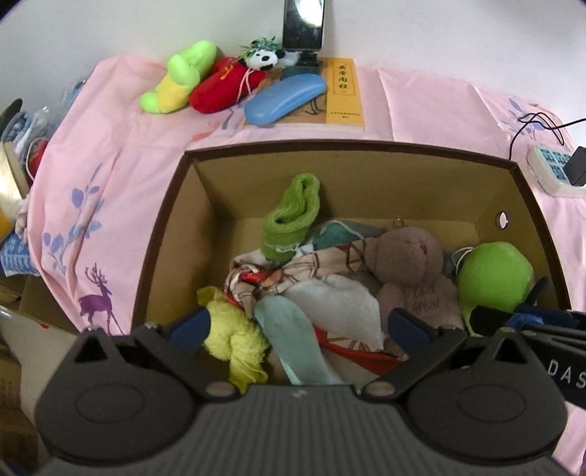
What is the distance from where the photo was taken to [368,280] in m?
0.233

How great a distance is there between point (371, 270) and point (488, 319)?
0.109 metres

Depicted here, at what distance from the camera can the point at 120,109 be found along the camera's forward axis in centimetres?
41.3

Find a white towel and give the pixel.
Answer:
(333, 304)

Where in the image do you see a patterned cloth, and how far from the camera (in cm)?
(293, 275), 22.1 cm

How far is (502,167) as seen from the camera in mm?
202

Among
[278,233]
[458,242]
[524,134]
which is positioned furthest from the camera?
[524,134]

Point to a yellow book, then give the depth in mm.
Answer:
(342,95), 400 mm

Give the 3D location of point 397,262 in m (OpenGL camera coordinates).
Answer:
(0.077, -0.017, -0.210)

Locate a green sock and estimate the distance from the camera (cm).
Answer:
(293, 216), 22.8 cm

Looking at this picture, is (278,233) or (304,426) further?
(278,233)

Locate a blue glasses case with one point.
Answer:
(284, 98)

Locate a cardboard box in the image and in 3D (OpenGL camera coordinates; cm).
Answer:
(366, 171), at (5.7, 6.2, -23.1)

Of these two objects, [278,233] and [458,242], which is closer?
[278,233]

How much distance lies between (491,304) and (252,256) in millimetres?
222

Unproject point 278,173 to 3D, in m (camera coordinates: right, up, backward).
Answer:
(-0.020, 0.060, -0.234)

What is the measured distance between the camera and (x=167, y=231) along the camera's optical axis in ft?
0.619

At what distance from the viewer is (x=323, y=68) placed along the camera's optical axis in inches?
17.85

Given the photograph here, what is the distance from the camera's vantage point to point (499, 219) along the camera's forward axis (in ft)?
0.767

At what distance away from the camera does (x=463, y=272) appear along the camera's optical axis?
200 mm

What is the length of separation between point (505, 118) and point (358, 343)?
542 mm

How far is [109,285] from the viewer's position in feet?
0.967

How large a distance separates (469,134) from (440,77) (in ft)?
0.657
